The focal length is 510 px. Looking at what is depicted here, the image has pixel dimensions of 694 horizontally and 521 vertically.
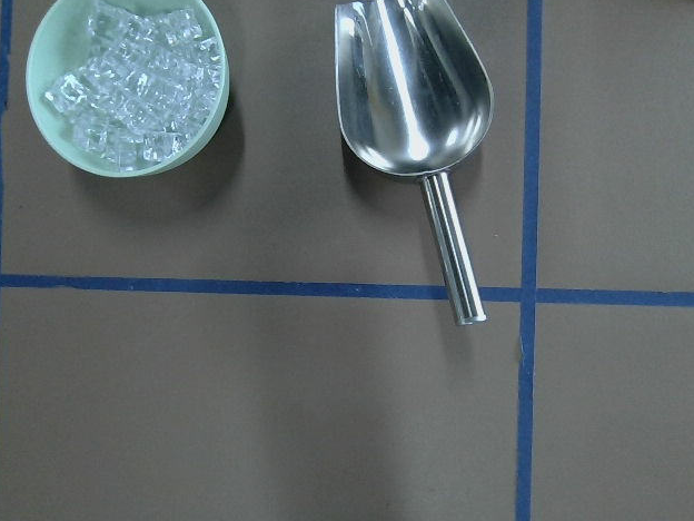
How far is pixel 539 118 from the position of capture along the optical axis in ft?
1.166

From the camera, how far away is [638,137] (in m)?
0.348

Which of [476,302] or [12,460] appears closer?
[476,302]

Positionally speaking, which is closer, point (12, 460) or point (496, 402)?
point (496, 402)

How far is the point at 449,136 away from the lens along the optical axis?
332mm

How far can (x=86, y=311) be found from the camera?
389 millimetres

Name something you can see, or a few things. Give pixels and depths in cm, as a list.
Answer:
- steel ice scoop [414, 89]: 34.2 cm

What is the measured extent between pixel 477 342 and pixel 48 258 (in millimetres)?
326

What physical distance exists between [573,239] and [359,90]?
0.177 metres

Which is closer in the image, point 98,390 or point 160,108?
point 160,108

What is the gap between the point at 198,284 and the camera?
0.380 m

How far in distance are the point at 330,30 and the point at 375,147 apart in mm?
105

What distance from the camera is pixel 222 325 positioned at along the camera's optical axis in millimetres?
378

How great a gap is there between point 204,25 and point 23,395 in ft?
1.001

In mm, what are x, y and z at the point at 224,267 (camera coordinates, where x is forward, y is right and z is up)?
(378, -90, -5)

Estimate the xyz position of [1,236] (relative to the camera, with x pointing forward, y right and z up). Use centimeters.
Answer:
(39.8, -26.7, 1.8)

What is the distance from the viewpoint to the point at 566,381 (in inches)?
13.81

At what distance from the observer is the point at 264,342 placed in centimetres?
37.4
